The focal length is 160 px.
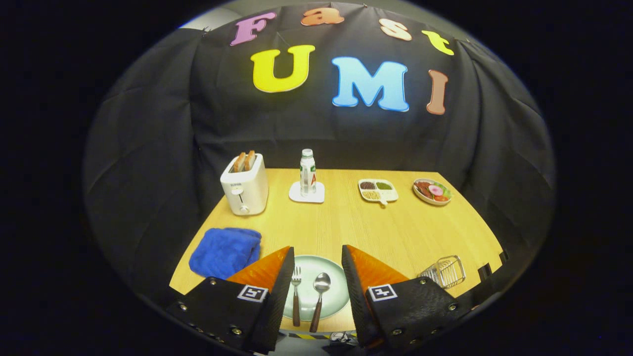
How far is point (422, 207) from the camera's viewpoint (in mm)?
535

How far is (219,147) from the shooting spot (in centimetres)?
71.7

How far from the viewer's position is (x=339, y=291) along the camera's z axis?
0.860ft

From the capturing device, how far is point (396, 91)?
563 millimetres

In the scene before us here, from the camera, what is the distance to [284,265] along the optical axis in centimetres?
10.6

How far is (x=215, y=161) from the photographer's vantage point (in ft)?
2.492

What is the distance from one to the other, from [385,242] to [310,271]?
23.4 centimetres

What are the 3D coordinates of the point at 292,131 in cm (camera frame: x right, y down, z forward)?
(-13.0, -25.6, 69.0)

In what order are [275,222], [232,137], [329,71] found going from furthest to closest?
[232,137] > [329,71] > [275,222]

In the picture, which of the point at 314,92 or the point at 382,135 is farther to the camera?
the point at 382,135

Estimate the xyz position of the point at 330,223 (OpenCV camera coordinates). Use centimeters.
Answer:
(2.8, 15.3, 47.7)

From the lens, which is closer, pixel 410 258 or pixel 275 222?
pixel 410 258

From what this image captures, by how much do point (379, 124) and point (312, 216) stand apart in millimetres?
550

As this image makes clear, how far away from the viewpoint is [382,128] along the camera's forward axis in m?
0.680

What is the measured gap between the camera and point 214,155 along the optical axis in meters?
0.740

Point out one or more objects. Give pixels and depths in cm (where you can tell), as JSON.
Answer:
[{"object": "round pale-green plate", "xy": [336, 296], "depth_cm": 25.0}, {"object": "wooden tabletop", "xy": [356, 227], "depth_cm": 46.0}, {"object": "single wire cutlery holder", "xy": [445, 270]}]

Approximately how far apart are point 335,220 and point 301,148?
0.427 m

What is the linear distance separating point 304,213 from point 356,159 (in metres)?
0.424
